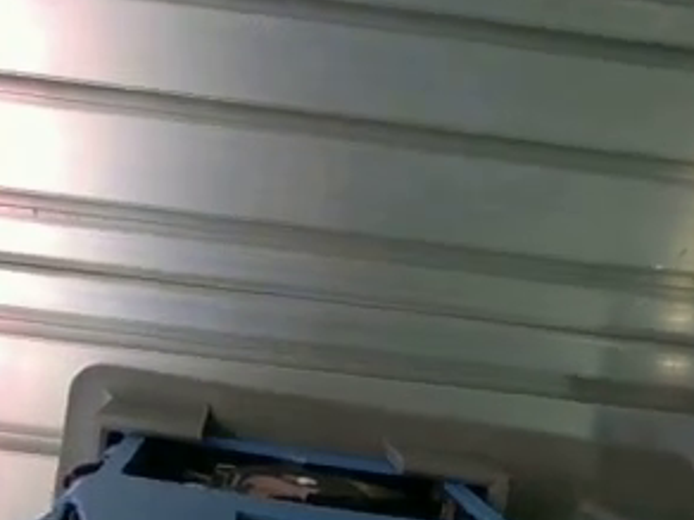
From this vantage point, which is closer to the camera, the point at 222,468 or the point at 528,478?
the point at 222,468

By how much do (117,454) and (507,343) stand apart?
0.480 feet

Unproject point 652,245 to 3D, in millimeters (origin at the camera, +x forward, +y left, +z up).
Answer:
(336, -106, 5)

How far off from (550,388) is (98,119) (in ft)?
0.595

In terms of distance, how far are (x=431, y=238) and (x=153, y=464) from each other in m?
0.128

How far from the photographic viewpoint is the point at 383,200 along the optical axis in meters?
0.326

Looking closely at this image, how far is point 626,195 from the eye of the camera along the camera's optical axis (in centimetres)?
33.5

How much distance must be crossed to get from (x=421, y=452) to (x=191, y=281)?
96 mm

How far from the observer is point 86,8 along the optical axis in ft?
1.042

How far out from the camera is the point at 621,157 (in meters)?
0.338

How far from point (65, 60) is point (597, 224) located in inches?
7.55

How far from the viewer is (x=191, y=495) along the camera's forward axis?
20.4 centimetres

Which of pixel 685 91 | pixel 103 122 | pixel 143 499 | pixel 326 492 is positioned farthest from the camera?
pixel 685 91

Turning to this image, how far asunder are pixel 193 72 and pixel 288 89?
3.3cm

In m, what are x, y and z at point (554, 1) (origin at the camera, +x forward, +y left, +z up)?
(0.333, -0.071, 0.089)

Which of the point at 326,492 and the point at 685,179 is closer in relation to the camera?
the point at 326,492

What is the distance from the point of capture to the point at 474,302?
1.080 ft

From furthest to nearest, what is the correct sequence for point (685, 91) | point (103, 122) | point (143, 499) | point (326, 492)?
point (685, 91)
point (103, 122)
point (326, 492)
point (143, 499)

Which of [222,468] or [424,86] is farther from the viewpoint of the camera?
[424,86]

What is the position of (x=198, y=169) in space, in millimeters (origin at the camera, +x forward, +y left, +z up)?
(320, 51, 31)

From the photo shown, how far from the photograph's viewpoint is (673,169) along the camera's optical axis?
13.34 inches

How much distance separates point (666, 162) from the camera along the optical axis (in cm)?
33.9

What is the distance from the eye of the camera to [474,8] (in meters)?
0.330
